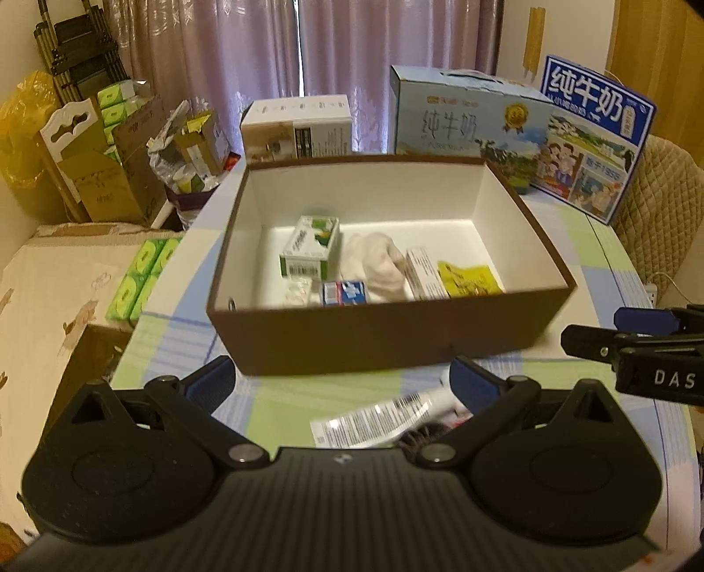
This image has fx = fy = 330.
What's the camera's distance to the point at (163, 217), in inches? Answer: 42.4 inches
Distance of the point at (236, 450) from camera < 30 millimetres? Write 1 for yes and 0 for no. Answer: 0
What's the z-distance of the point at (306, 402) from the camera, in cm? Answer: 31.8 centimetres
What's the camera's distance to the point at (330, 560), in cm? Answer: 3.5 centimetres
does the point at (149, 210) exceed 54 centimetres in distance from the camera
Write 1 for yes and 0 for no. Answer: 1
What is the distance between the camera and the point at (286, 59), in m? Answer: 1.185 metres
